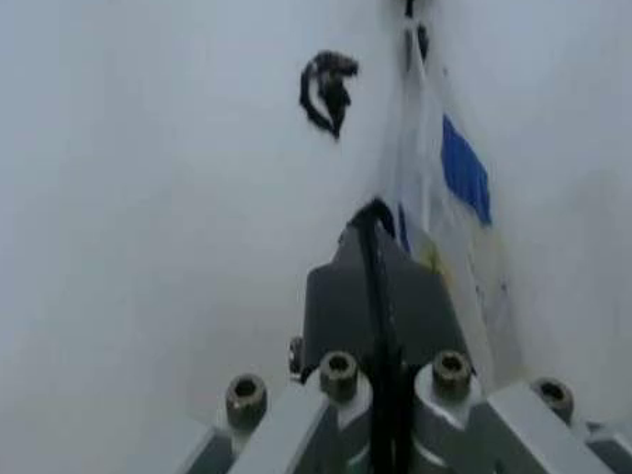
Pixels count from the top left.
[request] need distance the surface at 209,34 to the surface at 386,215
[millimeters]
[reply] Roughly 238 millimeters.
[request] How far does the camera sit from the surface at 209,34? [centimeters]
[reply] That's 45.1 centimeters.
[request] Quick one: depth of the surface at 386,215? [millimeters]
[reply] It's about 523 millimeters away.
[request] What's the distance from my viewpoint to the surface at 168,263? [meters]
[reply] Around 0.495 meters.
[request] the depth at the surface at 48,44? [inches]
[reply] 16.9 inches.
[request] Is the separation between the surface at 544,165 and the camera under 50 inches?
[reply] yes
